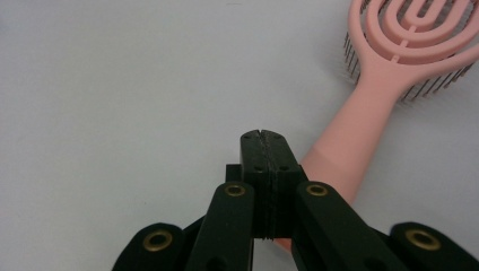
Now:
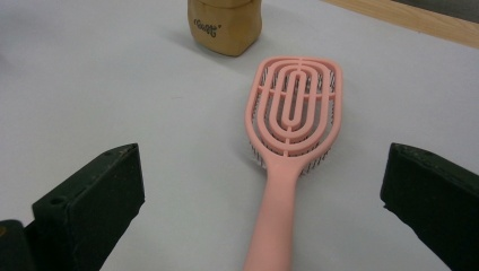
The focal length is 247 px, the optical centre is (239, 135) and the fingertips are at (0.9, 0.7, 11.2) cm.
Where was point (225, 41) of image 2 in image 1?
out of view
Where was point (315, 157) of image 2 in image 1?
[442, 71]
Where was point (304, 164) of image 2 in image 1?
[420, 76]
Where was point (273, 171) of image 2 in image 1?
[371, 76]
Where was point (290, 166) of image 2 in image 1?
[398, 75]
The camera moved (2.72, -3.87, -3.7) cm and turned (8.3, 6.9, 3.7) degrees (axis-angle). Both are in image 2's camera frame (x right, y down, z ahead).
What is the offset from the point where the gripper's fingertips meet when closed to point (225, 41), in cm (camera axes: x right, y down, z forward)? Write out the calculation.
Same point in image 1: out of view, so can't triangulate
Depth by eye ≈ 26.0 cm
Right of the camera = (x − centre x) × depth / focal length = (225 − 239) × 26.0 / 247 = -1.5 cm
Down from the camera = (y − centre y) × depth / focal length = (41 − 135) × 26.0 / 247 = -9.9 cm
From the fingertips = (right, down, depth) − fingertips = (-1.5, -9.9, 26.0) − (0.9, 0.7, 11.2) = (-2.4, -10.6, 14.8) cm
Between the fingers? no
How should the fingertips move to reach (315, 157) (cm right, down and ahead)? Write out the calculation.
Same point in image 1: (442, 71)
Lens distortion: small
Without the rotation = (442, 71) rotated by (-8.3, -6.9, -3.7) degrees = (389, 101)
Parallax in x = 389 − 315 = 74 px
Pixels from centre = 389 − 239 = 150 px
Depth = (focal length × move right − pixels from centre × move ahead) / parallax = (247 × 2.72 − 150 × (-3.7)) / 74 = (671.84 − (-555)) / 74 = 1226.84 / 74 = 16.6 cm
Right of the camera = (x − centre x) × depth / focal length = (315 − 239) × 16.6 / 247 = 5.1 cm
Down from the camera = (y − centre y) × depth / focal length = (157 − 135) × 16.6 / 247 = 1.5 cm
From the fingertips = (right, down, depth) − fingertips = (5.1, 1.5, 16.6) − (0.9, 0.7, 11.2) = (4.2, 0.8, 5.4) cm
Between the fingers? no
